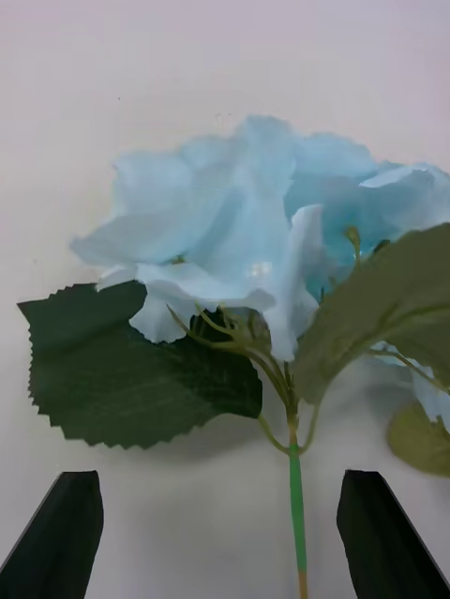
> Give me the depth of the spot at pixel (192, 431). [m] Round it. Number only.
0.17
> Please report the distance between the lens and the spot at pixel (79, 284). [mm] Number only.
171
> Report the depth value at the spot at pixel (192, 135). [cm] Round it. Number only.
20
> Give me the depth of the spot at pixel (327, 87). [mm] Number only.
224
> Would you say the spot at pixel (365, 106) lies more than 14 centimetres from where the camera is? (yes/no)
yes
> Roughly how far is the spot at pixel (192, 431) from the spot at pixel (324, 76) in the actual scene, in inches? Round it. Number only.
9
